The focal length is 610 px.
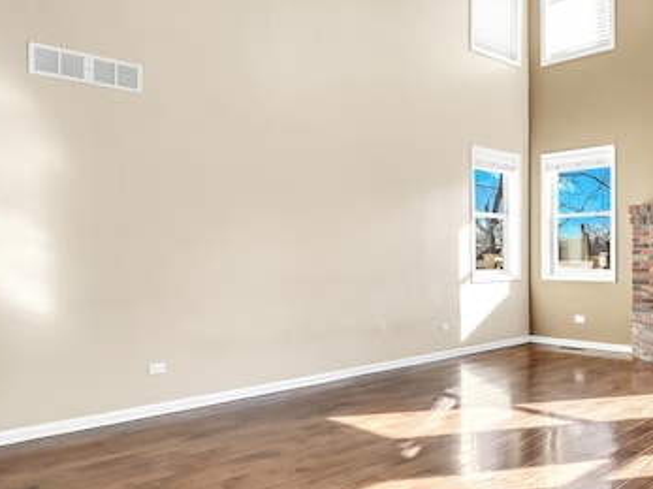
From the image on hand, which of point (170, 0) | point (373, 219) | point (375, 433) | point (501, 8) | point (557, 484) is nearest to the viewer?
point (557, 484)

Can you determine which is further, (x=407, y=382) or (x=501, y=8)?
(x=501, y=8)

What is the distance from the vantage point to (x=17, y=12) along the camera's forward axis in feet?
13.5

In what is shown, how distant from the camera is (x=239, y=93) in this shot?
4.95 metres

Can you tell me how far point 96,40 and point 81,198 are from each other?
1.06 metres

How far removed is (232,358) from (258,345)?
236 mm

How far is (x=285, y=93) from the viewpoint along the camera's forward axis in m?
5.20

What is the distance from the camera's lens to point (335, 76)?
5501 millimetres

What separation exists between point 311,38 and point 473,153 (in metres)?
2.29

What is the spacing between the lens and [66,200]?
4.28 metres

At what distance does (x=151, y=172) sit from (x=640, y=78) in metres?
5.06

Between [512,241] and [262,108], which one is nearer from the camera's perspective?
[262,108]

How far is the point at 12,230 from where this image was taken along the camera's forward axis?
13.5ft

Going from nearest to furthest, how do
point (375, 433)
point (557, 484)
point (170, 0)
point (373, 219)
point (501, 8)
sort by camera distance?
point (557, 484) < point (375, 433) < point (170, 0) < point (373, 219) < point (501, 8)

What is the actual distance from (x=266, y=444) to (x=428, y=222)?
123 inches

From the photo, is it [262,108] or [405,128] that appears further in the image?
[405,128]

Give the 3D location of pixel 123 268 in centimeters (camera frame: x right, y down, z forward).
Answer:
(-135, 16, 446)

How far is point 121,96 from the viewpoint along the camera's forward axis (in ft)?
14.6

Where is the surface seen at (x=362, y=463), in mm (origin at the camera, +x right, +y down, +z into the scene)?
(208, 1191, 3340)

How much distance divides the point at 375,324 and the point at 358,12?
2.93 m

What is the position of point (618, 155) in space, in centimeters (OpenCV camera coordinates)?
(326, -100, 637)

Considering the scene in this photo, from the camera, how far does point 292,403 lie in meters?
4.73

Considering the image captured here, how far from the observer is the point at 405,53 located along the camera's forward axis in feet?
19.8
